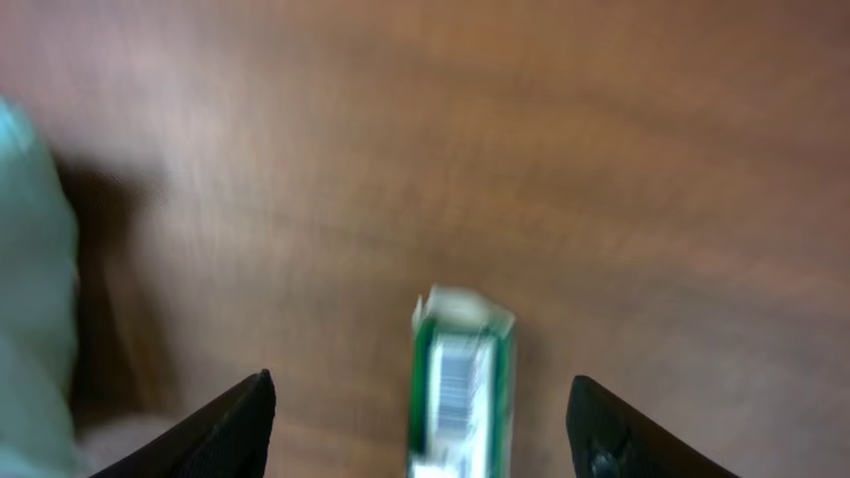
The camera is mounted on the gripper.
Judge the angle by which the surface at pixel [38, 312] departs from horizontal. 70°
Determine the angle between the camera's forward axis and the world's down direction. 5°
